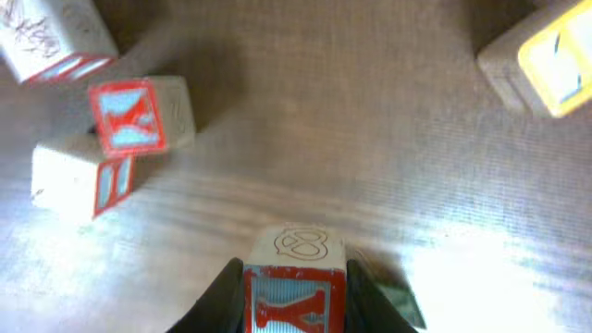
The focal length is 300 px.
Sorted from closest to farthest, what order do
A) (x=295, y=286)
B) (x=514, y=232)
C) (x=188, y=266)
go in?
1. (x=295, y=286)
2. (x=514, y=232)
3. (x=188, y=266)

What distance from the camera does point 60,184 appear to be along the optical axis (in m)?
0.14

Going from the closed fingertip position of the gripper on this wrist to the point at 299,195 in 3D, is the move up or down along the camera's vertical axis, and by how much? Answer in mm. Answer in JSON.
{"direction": "up", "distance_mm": 19}

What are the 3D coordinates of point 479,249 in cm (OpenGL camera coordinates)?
(10.0, -4.5, -16.0)

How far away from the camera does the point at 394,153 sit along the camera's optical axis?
0.493 ft

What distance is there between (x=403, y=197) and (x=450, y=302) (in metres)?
0.07

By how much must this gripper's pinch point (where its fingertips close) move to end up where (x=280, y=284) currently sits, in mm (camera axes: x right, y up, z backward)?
(-3, 5, 20)

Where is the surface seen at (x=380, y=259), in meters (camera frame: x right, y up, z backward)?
(0.049, -0.052, -0.167)

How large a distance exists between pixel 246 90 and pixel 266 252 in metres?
0.09

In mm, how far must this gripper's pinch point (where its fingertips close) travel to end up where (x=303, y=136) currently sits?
76

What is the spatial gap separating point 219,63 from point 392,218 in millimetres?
119

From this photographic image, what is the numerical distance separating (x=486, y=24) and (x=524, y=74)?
0.04 meters

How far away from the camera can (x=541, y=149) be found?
0.470 feet

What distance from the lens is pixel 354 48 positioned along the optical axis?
139mm

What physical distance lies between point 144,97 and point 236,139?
0.158ft

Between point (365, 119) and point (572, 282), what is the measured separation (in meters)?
0.14

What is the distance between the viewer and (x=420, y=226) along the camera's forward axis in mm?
159

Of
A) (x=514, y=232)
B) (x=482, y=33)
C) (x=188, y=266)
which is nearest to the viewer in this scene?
(x=482, y=33)

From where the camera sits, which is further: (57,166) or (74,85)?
(74,85)

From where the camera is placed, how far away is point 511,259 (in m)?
0.16

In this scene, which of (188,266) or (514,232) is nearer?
(514,232)

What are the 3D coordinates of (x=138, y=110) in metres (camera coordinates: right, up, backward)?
(-0.065, 0.023, -0.124)

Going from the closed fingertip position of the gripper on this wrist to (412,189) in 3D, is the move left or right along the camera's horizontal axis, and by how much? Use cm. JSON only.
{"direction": "right", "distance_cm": 6.1}

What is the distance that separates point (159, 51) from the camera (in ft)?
0.48

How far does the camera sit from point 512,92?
12.6 cm

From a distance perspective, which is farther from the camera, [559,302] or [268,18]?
[559,302]

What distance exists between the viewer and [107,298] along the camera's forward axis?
0.636ft
